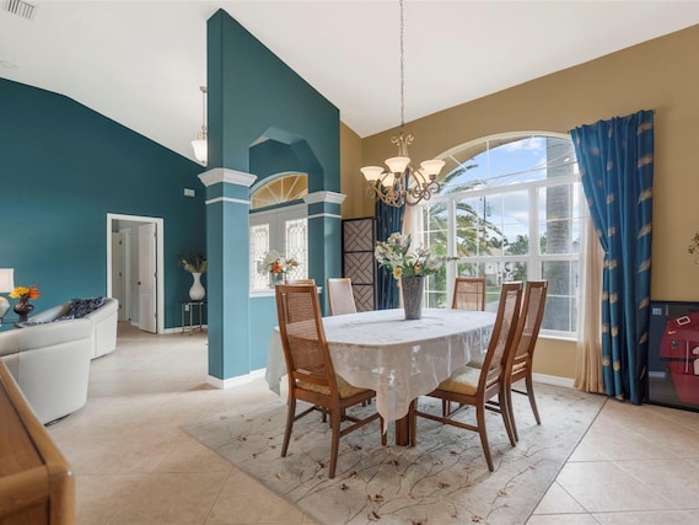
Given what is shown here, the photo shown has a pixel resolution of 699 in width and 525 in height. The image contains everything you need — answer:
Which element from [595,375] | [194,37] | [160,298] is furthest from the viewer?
[160,298]

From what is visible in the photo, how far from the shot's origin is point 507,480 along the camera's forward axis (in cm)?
209

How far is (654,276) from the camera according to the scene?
10.5ft

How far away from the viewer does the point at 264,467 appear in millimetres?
2236

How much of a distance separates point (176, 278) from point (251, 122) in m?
4.10

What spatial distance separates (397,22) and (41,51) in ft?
14.3

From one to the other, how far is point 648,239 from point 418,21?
2.65 m

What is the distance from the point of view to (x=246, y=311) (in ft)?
13.1

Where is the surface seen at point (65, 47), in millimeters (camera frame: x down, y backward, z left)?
(-2561, -4592, 3384)

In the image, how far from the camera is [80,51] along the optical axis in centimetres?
464

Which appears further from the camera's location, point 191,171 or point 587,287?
point 191,171

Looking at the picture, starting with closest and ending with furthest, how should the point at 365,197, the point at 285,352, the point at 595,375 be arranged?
the point at 285,352
the point at 595,375
the point at 365,197

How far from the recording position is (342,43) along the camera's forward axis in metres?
3.87

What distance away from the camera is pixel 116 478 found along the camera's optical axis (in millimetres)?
2134

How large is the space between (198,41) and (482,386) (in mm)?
4460

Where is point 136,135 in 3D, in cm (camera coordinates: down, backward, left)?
(-215, -655, 361)

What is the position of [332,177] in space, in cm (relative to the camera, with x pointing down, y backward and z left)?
(-111, -505, 23)

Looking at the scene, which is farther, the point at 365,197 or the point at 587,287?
the point at 365,197

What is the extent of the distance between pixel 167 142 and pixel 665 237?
22.9 ft

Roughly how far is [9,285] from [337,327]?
366 centimetres

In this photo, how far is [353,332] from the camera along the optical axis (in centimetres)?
236

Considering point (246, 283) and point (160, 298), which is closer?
point (246, 283)

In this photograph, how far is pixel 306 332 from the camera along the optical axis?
7.22ft
